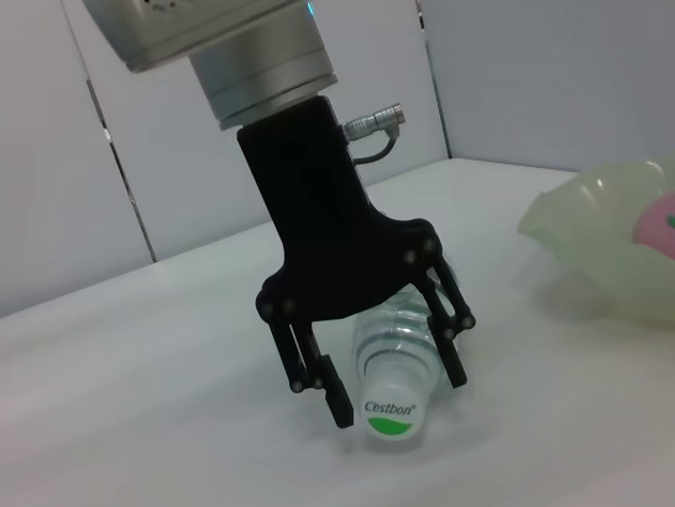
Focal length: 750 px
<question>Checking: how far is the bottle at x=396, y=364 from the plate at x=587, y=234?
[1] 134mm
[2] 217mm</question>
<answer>2</answer>
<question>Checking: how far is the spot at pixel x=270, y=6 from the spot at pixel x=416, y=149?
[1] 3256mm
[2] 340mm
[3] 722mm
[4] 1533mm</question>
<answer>3</answer>
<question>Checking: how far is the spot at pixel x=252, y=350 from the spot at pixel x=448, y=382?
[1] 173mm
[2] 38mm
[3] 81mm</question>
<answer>1</answer>
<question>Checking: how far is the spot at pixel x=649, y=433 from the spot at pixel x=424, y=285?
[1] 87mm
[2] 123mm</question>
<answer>2</answer>
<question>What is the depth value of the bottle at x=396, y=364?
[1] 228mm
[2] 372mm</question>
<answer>2</answer>
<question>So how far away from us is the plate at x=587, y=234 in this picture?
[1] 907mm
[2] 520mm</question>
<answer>2</answer>
